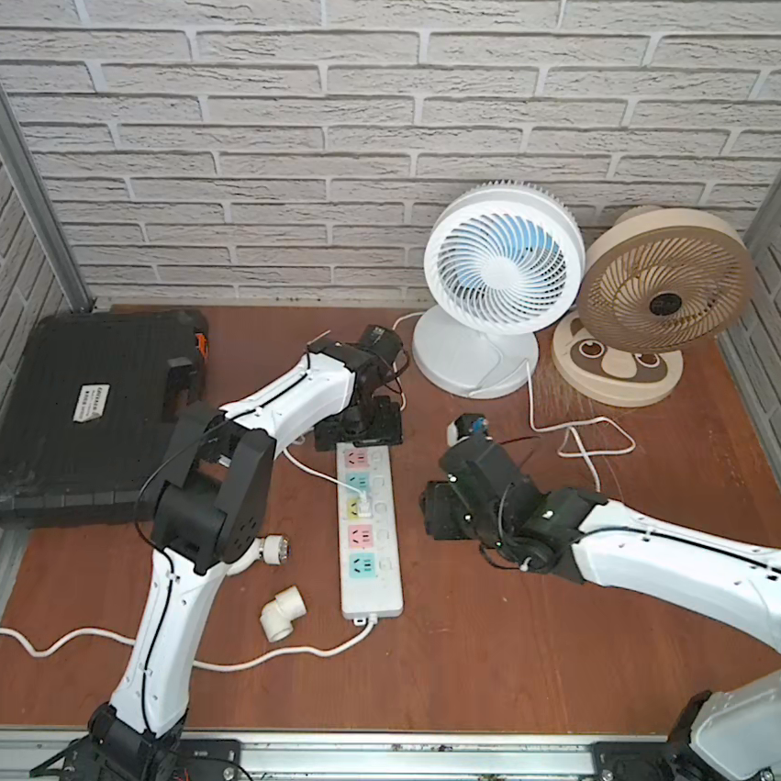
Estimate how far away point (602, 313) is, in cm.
96.7
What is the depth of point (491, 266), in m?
0.923
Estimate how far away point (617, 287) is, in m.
0.936
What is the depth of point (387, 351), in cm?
87.4
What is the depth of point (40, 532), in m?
0.944
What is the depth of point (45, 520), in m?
0.909
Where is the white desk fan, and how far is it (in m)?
(502, 260), 0.908 m
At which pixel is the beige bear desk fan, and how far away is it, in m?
(657, 286), 0.922 m
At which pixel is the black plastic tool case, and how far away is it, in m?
(99, 409), 0.983 m
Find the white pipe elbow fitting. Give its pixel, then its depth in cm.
(279, 617), 84.4 cm
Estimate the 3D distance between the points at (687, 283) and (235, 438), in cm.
65.6
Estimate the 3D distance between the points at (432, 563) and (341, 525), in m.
0.137
